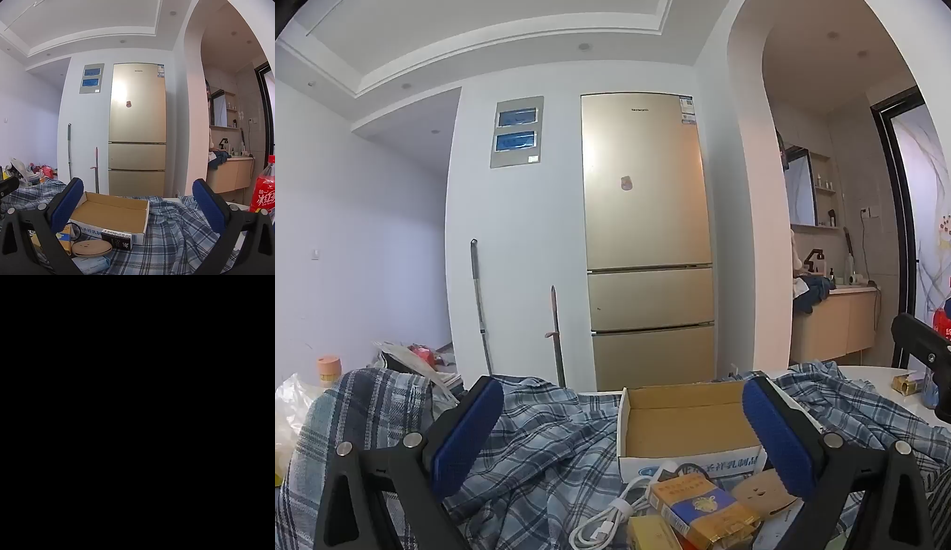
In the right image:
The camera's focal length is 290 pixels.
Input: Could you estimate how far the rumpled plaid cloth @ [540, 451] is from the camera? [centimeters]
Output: about 29 cm
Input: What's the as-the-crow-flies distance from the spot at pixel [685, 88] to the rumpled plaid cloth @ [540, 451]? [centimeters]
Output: about 219 cm
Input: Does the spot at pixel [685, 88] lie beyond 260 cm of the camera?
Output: no
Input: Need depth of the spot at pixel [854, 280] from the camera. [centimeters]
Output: about 150 cm
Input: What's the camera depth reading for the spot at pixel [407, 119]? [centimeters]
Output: about 186 cm
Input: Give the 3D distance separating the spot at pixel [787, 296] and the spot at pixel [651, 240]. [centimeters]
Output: about 78 cm
